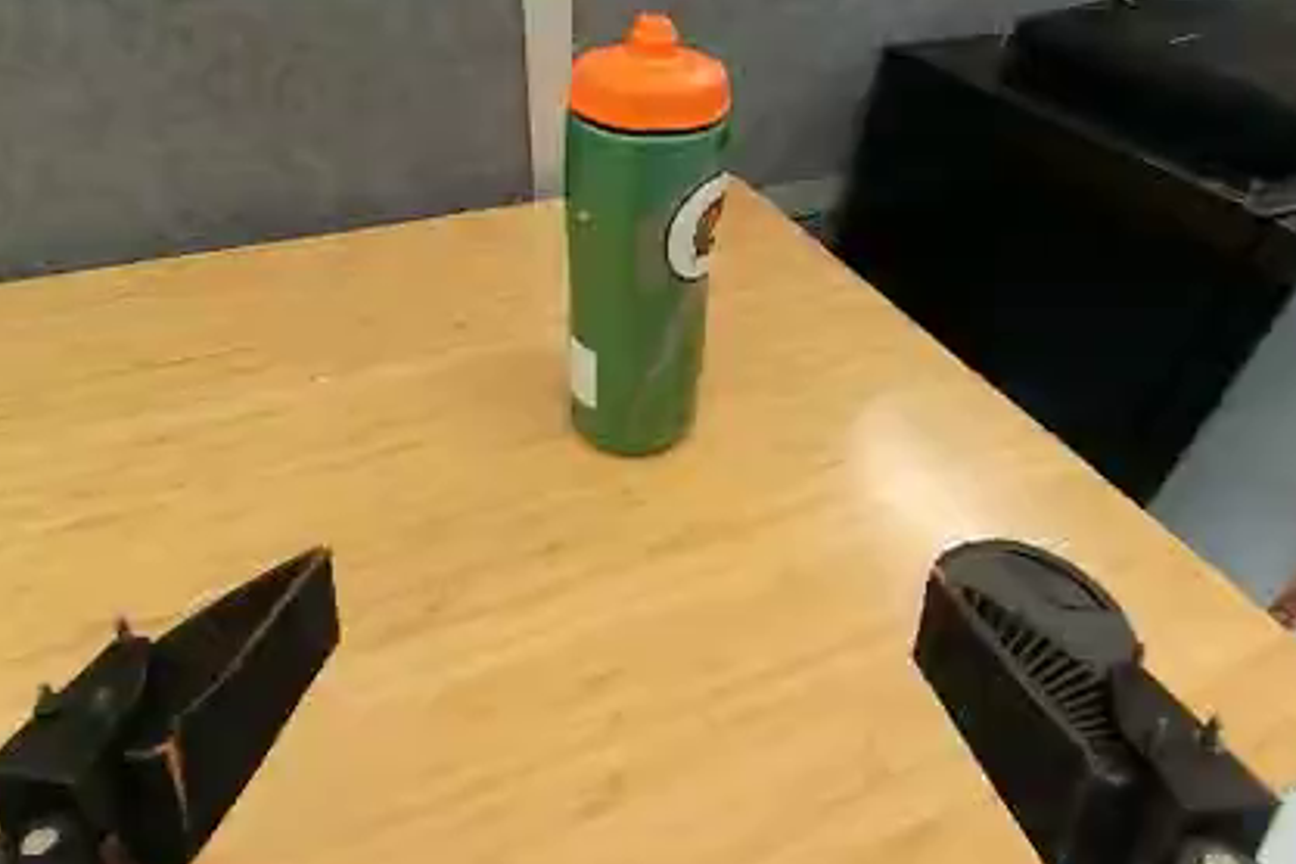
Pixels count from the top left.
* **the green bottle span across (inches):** 2.7
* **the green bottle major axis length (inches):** 8.6
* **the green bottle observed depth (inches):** 13.5
